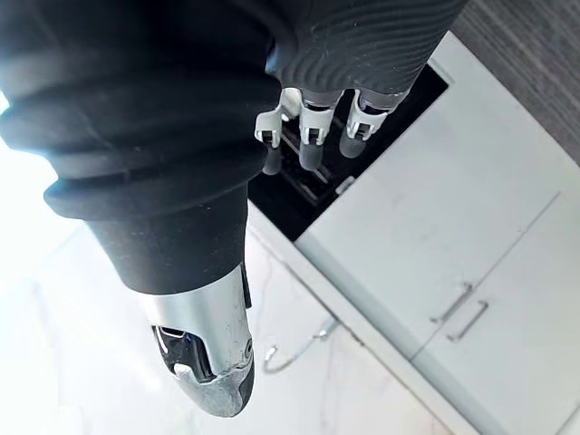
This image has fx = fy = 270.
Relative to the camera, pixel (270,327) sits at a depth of 0.765 meters.
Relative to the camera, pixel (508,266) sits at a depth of 0.752 meters.
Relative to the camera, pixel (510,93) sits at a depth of 0.783 meters.
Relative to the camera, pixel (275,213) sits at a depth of 0.731 meters.
